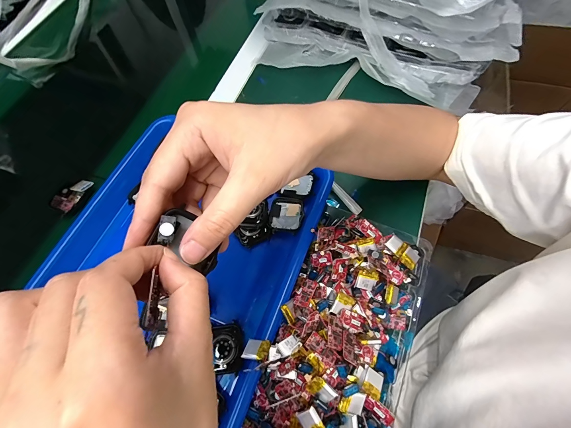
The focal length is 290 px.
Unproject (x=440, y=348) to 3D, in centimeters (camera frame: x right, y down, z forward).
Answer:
(18.2, 15.8, 33.6)

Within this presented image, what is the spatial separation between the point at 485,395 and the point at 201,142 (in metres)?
0.277

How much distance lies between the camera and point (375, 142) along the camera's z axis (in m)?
0.227

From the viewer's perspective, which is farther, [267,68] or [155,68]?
[155,68]

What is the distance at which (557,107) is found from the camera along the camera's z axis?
0.866m

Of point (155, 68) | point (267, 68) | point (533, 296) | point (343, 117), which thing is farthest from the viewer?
point (155, 68)

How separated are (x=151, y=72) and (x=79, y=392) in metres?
2.100

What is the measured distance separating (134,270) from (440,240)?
42.76 inches

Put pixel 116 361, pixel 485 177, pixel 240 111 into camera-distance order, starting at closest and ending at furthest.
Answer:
1. pixel 116 361
2. pixel 240 111
3. pixel 485 177

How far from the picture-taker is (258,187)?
153mm

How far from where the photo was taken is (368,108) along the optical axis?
213 millimetres

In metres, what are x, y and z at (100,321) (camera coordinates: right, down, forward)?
(-0.059, 0.035, 0.092)

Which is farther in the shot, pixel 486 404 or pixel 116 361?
pixel 486 404

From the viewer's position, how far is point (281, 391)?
246mm

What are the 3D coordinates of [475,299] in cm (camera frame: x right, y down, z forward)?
(19.2, 8.6, 29.0)

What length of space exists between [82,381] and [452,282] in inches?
22.93

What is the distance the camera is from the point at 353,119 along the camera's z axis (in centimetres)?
19.4

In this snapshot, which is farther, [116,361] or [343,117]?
[343,117]

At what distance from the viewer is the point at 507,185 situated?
242mm

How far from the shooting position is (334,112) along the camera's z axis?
0.184 m

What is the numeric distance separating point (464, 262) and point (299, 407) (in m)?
0.959

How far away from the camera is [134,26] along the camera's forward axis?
1563 mm

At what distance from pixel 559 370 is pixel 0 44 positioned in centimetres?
85.2
